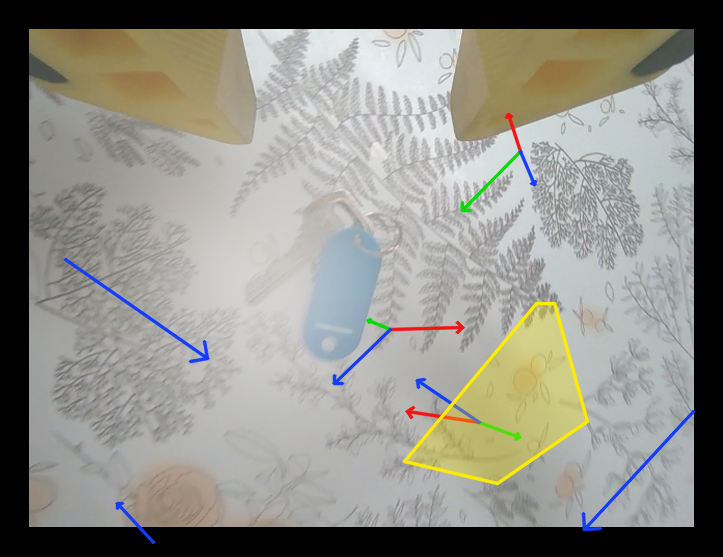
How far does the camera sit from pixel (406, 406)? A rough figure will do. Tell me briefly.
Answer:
The depth of pixel (406, 406) is 0.16 meters.
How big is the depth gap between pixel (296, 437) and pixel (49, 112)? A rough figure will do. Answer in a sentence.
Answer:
Along the optical axis, pixel (296, 437) is offset behind pixel (49, 112) by 0.03 meters.
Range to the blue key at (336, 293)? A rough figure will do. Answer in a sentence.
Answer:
The blue key at (336, 293) is at a depth of 0.14 meters.
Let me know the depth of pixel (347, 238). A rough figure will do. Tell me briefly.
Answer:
Measured from the camera, pixel (347, 238) is 0.14 meters away.
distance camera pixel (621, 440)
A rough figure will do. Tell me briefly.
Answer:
By my estimate, pixel (621, 440) is 0.20 meters from the camera.
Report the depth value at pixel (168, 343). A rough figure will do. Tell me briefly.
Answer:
The camera sees pixel (168, 343) at a depth of 0.13 meters.
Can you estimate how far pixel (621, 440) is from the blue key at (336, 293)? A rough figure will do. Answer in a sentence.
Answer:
The vector from the blue key at (336, 293) to pixel (621, 440) has a length of 0.16 meters.
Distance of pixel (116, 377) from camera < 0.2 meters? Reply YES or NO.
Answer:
YES
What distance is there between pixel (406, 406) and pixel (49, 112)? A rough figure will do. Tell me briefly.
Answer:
The 3D distance between pixel (406, 406) and pixel (49, 112) comes to 0.16 meters.
